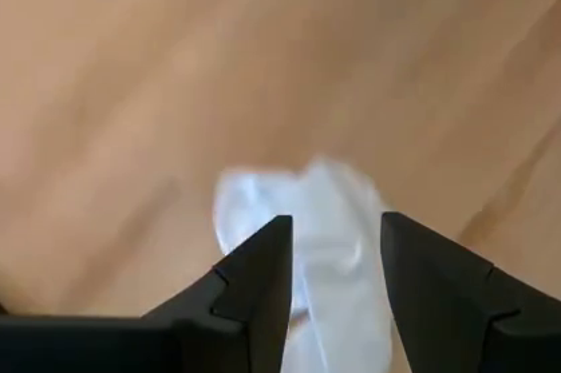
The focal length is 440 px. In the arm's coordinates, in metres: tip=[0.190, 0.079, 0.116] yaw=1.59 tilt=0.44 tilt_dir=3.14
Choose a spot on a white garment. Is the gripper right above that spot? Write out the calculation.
White garment: at (338, 345)
Where the gripper would land: (309, 213)
Offset right in the picture ≈ 0.016 m
Offset up in the picture ≈ -0.073 m
Picture right, in the arm's axes = (cos(yaw), sin(yaw)) = (cos(1.59), sin(1.59)) = (-0.019, 1.000)
Picture up, in the arm's axes = (-sin(yaw), cos(yaw)) = (-1.000, -0.019)
Move = offset right × picture right + offset up × picture up = 0.016 × (-0.019, 1.000) + (-0.073) × (-1.000, -0.019) = (0.073, 0.017) m
Target = tip + move = (0.190, 0.079) + (0.073, 0.017) = (0.263, 0.096) m
Length of the move = √(0.073² + 0.017²) = 0.075 m
Lined up (within 0.02 m)? 0.075 ≥ 0.02, so no
